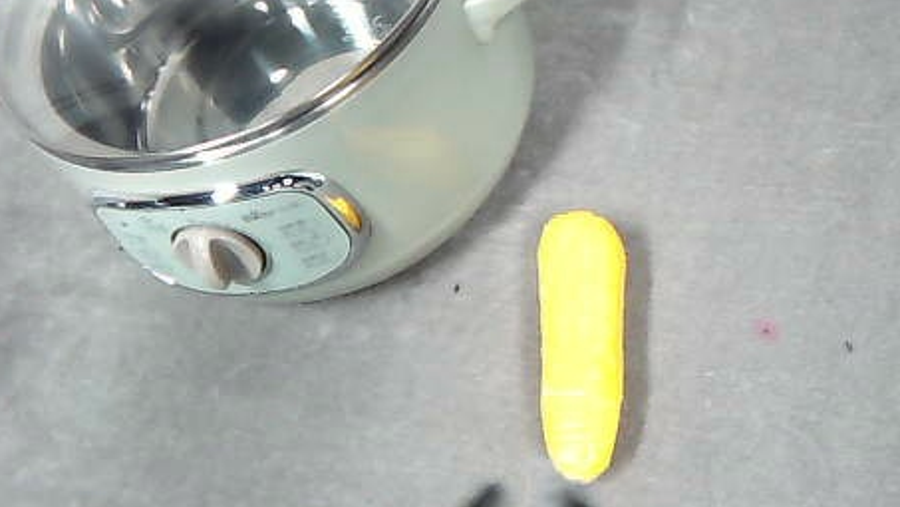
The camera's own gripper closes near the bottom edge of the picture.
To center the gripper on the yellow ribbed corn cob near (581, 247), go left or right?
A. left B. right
B
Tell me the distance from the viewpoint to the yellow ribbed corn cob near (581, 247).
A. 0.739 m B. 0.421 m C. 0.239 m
B
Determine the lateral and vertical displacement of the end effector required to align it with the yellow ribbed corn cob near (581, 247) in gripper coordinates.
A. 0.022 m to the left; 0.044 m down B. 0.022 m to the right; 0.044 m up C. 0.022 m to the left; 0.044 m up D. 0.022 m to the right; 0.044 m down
D
